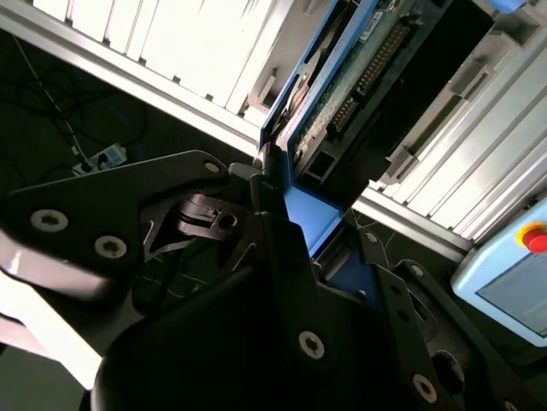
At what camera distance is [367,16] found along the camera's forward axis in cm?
12.4

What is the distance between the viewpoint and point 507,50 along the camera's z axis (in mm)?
316

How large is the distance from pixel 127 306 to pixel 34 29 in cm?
41.1

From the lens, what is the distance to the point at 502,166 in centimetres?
41.2

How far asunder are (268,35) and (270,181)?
28.1 cm

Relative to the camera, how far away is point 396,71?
0.353ft

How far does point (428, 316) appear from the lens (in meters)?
0.10

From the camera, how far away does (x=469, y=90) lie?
0.34m

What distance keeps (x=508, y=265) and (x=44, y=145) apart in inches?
59.26

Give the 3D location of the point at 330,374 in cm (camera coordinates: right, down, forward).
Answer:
(1.1, 3.1, 6.1)

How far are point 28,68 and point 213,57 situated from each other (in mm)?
1171

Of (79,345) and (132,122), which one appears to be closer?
(79,345)

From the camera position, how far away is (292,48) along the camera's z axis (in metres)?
0.35

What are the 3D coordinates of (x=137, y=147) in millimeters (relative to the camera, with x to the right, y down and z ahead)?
(-522, -217, 1302)

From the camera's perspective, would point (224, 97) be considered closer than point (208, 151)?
Yes

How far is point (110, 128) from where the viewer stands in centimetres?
126.5

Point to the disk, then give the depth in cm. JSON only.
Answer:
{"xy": [342, 77], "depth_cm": 12.9}

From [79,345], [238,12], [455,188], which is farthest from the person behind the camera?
[455,188]
